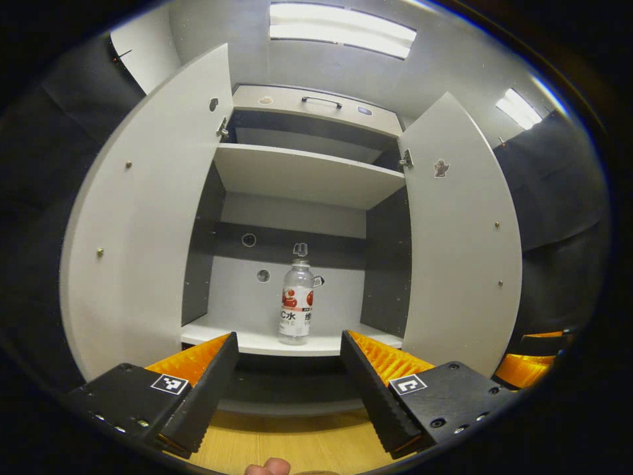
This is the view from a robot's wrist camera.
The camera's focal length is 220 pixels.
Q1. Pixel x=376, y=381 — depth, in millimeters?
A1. Pixel x=376, y=381 sits about 77 mm away.

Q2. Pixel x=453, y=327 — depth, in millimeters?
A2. Pixel x=453, y=327 sits about 267 mm away.

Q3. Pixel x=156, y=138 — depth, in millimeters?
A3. Pixel x=156, y=138 sits about 155 mm away.

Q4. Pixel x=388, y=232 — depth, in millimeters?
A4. Pixel x=388, y=232 sits about 550 mm away.

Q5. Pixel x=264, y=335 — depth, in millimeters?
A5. Pixel x=264, y=335 sits about 416 mm away.

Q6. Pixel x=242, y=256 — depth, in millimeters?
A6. Pixel x=242, y=256 sits about 569 mm away.

